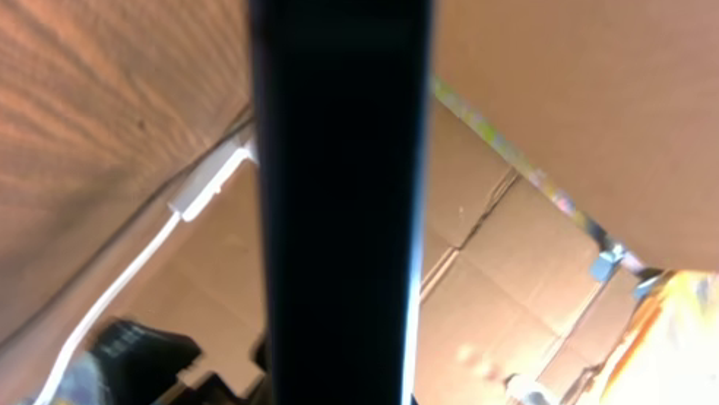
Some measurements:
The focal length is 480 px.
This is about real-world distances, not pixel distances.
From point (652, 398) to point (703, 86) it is 0.821 meters.
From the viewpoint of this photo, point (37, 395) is 0.584 meters away.
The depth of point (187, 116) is 0.363 meters.
